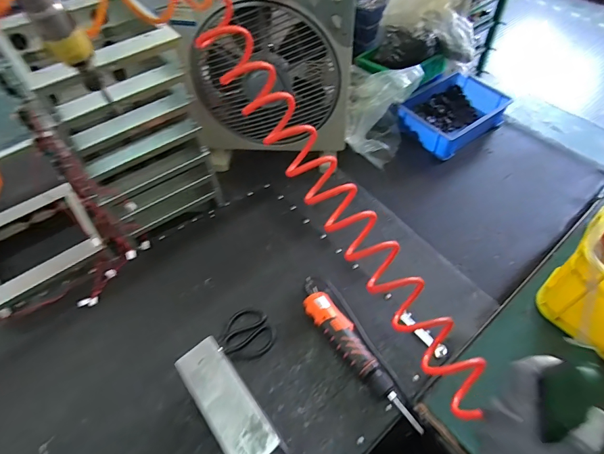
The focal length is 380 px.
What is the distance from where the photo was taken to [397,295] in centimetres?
77.2

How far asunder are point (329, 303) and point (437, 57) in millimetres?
733

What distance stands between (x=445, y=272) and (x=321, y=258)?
10.86 inches

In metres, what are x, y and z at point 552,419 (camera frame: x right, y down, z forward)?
(0.206, 0.157, 0.292)

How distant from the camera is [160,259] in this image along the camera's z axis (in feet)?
2.757

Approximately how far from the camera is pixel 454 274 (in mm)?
804

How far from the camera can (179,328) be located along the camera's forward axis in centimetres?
74.1

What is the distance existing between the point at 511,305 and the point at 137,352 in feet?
2.443

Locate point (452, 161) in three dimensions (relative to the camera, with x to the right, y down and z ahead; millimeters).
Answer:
(409, -177, 990)

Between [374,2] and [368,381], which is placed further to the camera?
[374,2]

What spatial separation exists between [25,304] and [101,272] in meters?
0.152

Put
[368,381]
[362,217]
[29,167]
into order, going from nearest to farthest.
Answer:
[362,217] → [368,381] → [29,167]

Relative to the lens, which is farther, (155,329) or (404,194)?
(404,194)

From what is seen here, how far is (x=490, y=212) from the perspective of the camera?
893 mm

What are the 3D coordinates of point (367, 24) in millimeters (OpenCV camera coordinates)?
(203, -619, 1137)

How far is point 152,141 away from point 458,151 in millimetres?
771

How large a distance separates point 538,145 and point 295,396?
94.2 cm

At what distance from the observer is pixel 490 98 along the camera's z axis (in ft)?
3.488

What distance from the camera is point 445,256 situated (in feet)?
2.707

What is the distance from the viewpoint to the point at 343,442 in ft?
2.022

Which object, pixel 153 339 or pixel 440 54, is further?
pixel 440 54

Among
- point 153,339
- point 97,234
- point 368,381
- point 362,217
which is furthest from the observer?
point 97,234

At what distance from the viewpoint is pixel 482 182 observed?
95.8cm
